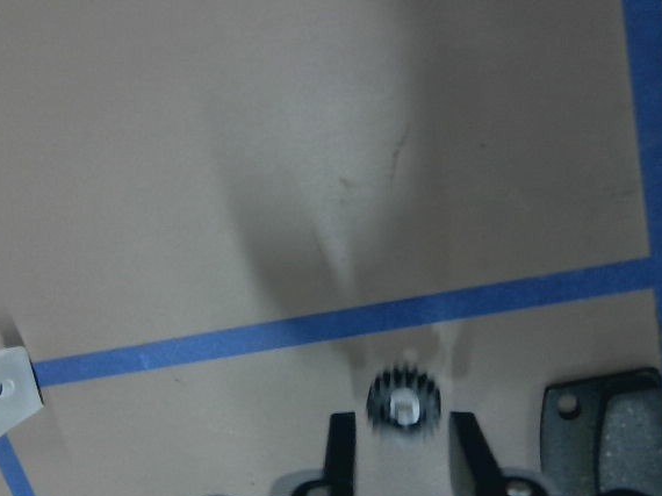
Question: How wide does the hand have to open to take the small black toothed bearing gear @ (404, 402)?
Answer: ~2.4 centimeters

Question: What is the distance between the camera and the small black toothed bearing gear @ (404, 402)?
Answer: ~17.3 centimeters

